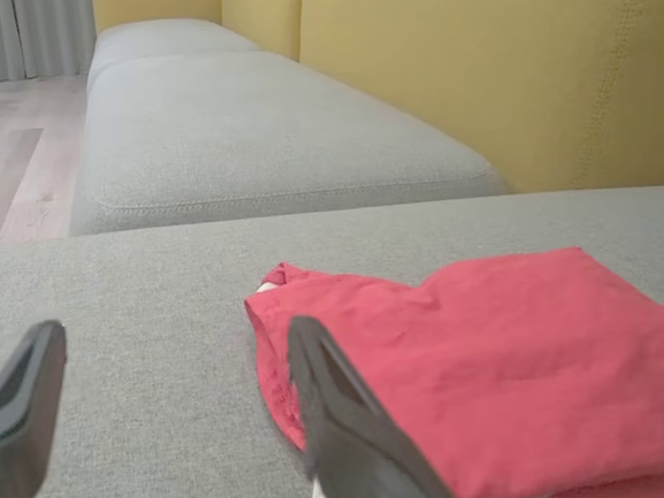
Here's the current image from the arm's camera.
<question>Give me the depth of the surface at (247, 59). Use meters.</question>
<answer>Approximately 1.45 m</answer>
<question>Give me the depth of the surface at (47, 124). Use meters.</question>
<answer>Approximately 2.23 m</answer>
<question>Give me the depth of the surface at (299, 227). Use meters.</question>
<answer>Approximately 0.50 m</answer>
